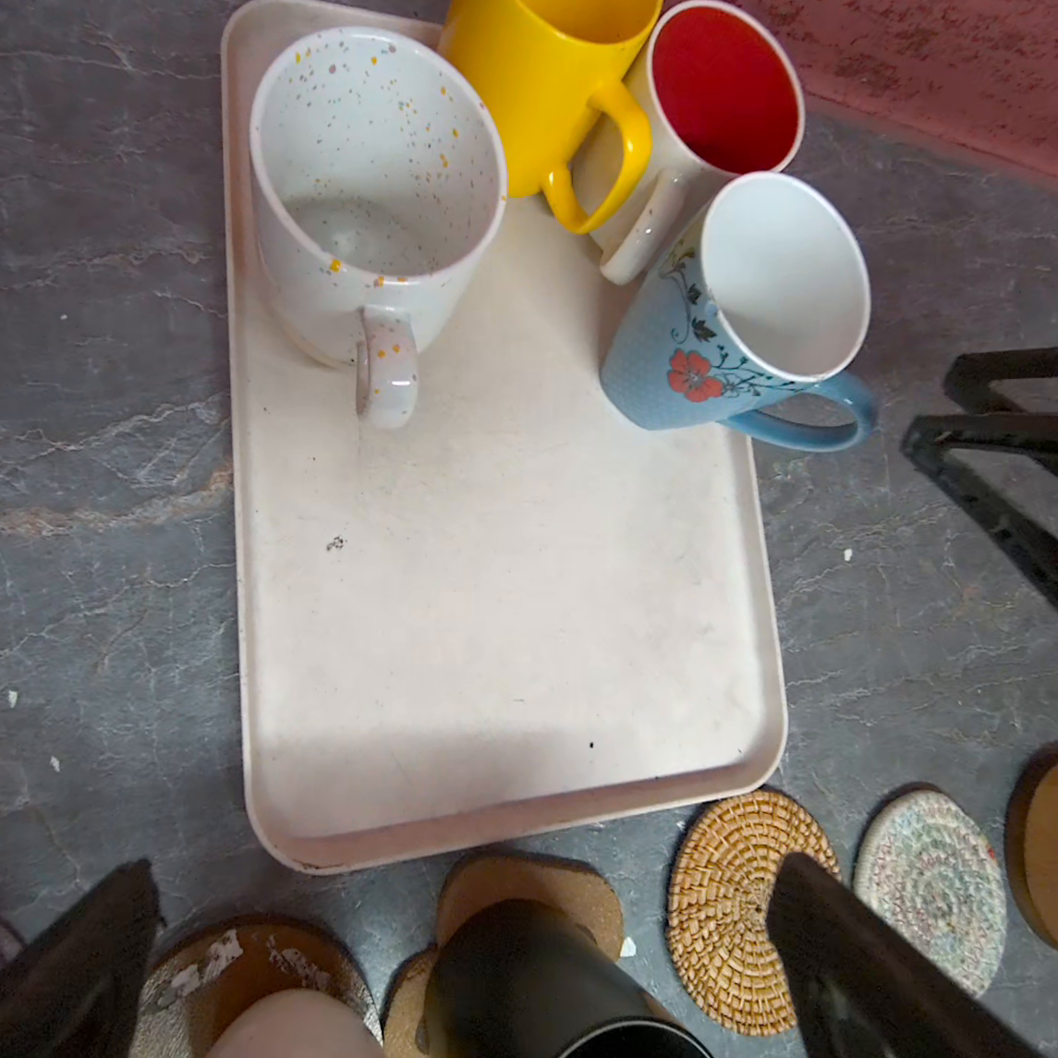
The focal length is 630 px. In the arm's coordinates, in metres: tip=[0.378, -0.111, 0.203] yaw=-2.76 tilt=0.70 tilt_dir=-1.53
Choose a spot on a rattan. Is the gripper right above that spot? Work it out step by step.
Rattan: at (738, 844)
Going straight down, the gripper lands at: (340, 746)
Gap right in the picture ≈ 0.202 m
Gap up in the picture ≈ -0.053 m
Picture right, in the arm's axes = (cos(yaw), sin(yaw)) = (cos(-2.76), sin(-2.76)) = (-0.928, -0.372)
Picture up, in the arm's axes = (-sin(yaw), cos(yaw)) = (0.372, -0.928)
Move = gap right × picture right + gap up × picture up = 0.202 × (-0.928, -0.372) + (-0.053) × (0.372, -0.928) = (-0.207, -0.026) m
Target = tip + move = (0.378, -0.111) + (-0.207, -0.026) = (0.171, -0.137) m
Distance to move = √((-0.207)² + (-0.026)²) = 0.209 m
Lined up (within 0.02 m)? 0.209 ≥ 0.02, so no
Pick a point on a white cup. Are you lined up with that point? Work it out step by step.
White cup: at (713, 81)
Going straight down, the gripper lands at: (340, 746)
Gap right in the picture ≈ 0.169 m
Gap up in the picture ≈ 0.298 m
Picture right, in the arm's axes = (cos(yaw), sin(yaw)) = (cos(-2.76), sin(-2.76)) = (-0.928, -0.372)
Picture up, in the arm's axes = (-sin(yaw), cos(yaw)) = (0.372, -0.928)
Move = gap right × picture right + gap up × picture up = 0.169 × (-0.928, -0.372) + 0.298 × (0.372, -0.928) = (-0.046, -0.339) m
Target = tip + move = (0.378, -0.111) + (-0.046, -0.339) = (0.332, -0.450) m
Distance to move = √((-0.046)² + (-0.339)²) = 0.342 m
Lined up (within 0.02 m)? 0.342 ≥ 0.02, so no
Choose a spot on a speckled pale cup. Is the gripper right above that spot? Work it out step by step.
Speckled pale cup: at (374, 142)
Going straight down, the gripper lands at: (340, 746)
Gap right in the picture ≈ 0.003 m
Gap up in the picture ≈ 0.235 m
Picture right, in the arm's axes = (cos(yaw), sin(yaw)) = (cos(-2.76), sin(-2.76)) = (-0.928, -0.372)
Picture up, in the arm's axes = (-sin(yaw), cos(yaw)) = (0.372, -0.928)
Move = gap right × picture right + gap up × picture up = 0.003 × (-0.928, -0.372) + 0.235 × (0.372, -0.928) = (0.085, -0.219) m
Target = tip + move = (0.378, -0.111) + (0.085, -0.219) = (0.463, -0.330) m
Distance to move = √(0.085² + (-0.219)²) = 0.235 m
Lined up (within 0.02 m)? 0.235 ≥ 0.02, so no
